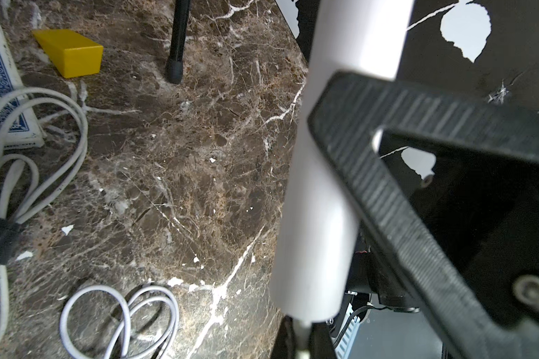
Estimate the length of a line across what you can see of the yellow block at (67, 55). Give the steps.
Actual size ≈ 4.3 cm
Edge pixels: (67, 29), (67, 78)
Apparent size = 78 - 29 = 49 px
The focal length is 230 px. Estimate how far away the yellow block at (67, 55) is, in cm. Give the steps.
Distance from the camera = focal length · actual size / apparent size = 230 · 4.3 / 49 = 20.2 cm
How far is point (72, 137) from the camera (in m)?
0.209
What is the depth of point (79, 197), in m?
0.204
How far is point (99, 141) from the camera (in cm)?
22.2
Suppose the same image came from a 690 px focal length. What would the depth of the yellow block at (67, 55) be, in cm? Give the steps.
Distance from the camera = focal length · actual size / apparent size = 690 · 4.3 / 49 = 60.6 cm
